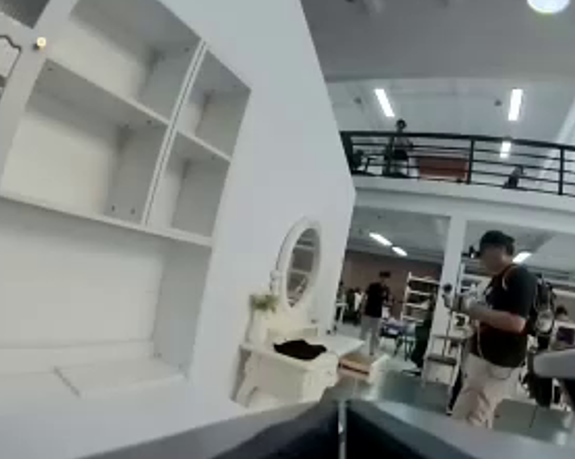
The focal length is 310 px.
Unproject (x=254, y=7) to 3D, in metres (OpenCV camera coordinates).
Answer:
(-0.191, -1.098, 1.406)

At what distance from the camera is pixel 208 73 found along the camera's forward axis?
3.690 ft

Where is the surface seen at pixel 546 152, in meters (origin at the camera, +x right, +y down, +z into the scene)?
(3.856, -1.254, 3.733)

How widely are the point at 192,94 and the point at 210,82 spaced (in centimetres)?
10.9

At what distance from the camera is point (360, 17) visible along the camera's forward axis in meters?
4.72

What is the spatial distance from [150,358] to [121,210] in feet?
1.95

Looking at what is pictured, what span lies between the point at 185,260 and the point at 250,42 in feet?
3.53

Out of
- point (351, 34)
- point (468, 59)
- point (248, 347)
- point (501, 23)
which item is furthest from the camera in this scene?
point (351, 34)

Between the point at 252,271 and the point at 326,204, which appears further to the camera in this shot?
the point at 326,204

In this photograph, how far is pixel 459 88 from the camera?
4.91m

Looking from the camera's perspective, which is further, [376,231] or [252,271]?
[376,231]

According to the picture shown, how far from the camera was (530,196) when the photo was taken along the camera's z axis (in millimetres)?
3464

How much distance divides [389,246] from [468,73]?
330.4cm

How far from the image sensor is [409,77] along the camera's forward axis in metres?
4.97

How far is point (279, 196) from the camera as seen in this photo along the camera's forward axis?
1855mm

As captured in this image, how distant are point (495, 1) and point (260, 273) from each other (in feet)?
17.26

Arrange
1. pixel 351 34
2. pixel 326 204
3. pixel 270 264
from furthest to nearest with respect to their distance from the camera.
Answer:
pixel 351 34
pixel 326 204
pixel 270 264

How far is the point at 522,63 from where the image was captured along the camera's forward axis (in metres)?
3.90

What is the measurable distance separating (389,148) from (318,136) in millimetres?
2932

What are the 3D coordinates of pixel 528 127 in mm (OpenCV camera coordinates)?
(4438, -2027, 4750)

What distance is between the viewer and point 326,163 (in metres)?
2.32

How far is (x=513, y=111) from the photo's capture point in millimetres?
4622

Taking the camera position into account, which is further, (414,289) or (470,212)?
(414,289)
